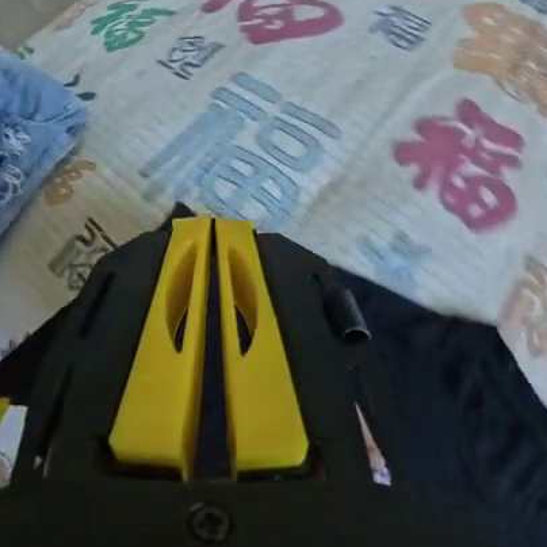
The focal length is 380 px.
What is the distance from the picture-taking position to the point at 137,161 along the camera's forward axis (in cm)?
32.6

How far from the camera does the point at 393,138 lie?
1.037 ft

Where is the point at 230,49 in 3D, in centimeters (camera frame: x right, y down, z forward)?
(-4.0, -23.5, 35.4)

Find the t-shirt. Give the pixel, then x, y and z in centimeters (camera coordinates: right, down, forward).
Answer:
(500, 438), at (17.1, 12.4, 24.6)

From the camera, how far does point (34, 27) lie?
3.300 feet

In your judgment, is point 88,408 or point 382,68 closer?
point 88,408

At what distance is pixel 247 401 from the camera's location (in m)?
0.069

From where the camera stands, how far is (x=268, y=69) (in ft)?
1.126

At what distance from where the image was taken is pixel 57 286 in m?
0.299

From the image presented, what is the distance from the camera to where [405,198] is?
0.302 metres

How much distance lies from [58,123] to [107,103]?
0.066m

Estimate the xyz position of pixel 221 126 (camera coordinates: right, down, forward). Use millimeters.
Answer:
(-46, -135, 330)

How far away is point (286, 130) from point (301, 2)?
18.9 centimetres

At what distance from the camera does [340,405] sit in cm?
7.0

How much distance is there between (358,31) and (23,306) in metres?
0.436

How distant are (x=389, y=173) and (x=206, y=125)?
171 millimetres

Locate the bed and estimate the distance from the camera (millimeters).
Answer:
(513, 113), 317 millimeters

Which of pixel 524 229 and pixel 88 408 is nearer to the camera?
pixel 88 408
